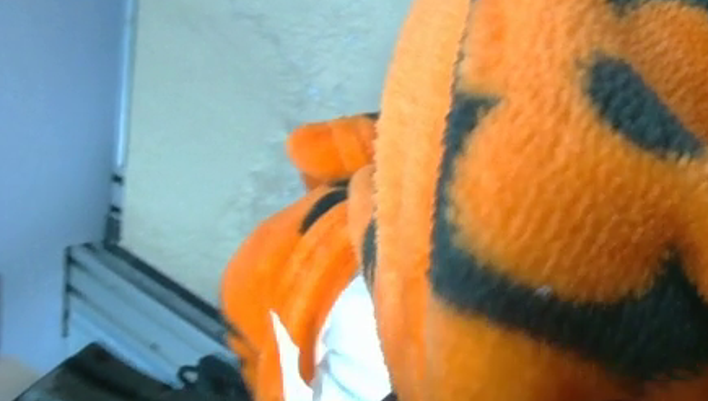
The distance between the lens and the point at column 144, row 15 is 583 millimetres.
The point at column 575, row 95 is at a depth of 64 millimetres.
Seen from the camera, of the point at column 497, row 189 and the point at column 205, row 295 the further one is the point at column 205, row 295.
The point at column 505, row 390 lies at roughly 65 millimetres from the camera.
The distance from the camera to the point at column 537, row 168 is 63 millimetres.
Looking through the camera, the point at column 10, row 113 is about 629 millimetres away.
